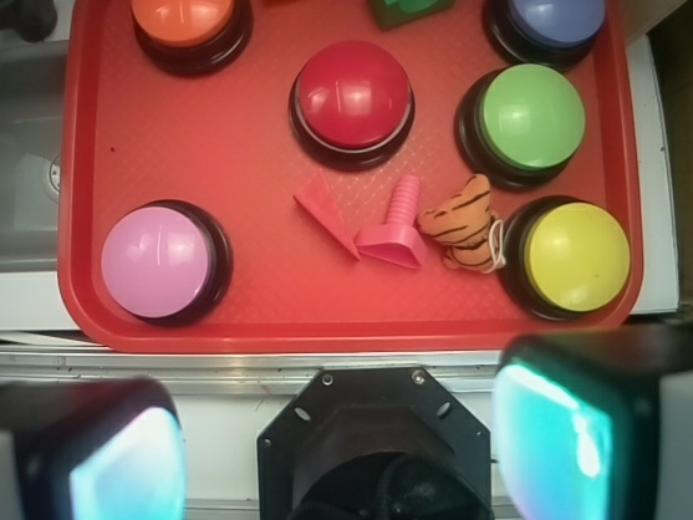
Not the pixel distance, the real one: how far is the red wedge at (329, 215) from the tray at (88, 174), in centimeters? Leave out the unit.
17.6
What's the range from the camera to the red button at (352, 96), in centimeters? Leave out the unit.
25.5
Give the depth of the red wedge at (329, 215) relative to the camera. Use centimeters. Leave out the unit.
25.9
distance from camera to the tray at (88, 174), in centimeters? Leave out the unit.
27.8
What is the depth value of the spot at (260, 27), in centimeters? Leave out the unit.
29.0
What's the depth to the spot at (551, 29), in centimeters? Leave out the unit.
27.1
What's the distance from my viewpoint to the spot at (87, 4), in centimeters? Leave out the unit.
27.5
